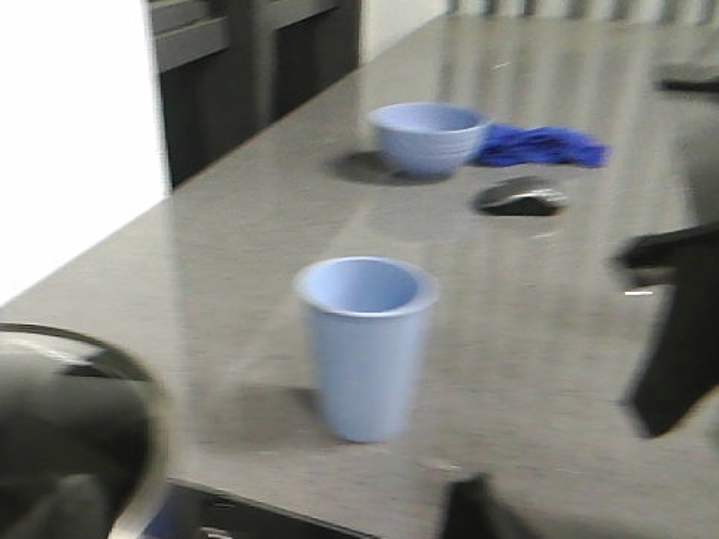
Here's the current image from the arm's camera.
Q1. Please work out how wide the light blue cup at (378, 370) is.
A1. 7.4 centimeters

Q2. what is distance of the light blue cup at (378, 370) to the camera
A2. 45.5 centimeters.

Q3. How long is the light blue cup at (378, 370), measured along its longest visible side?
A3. My estimate is 12.2 centimeters.

